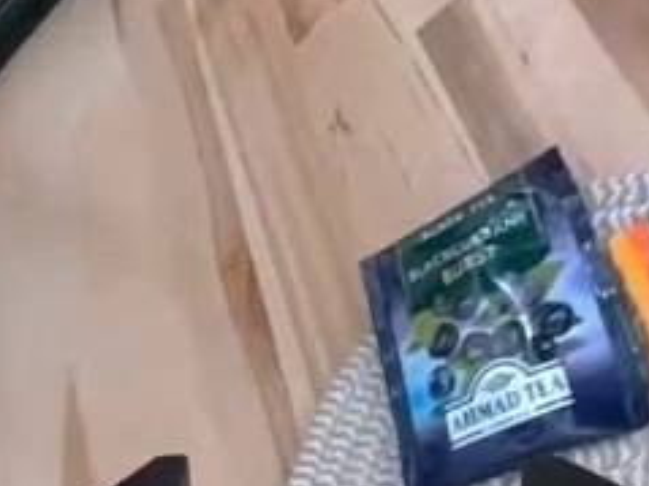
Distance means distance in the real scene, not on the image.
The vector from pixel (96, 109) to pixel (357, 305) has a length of 0.22 metres.
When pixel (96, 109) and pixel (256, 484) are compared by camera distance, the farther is pixel (96, 109).
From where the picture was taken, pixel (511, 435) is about 0.21 metres away.
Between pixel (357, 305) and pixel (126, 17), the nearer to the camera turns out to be pixel (357, 305).
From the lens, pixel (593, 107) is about 0.25 metres away.
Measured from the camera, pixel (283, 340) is 0.29 metres away.
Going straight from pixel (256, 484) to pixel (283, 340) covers 0.05 metres.
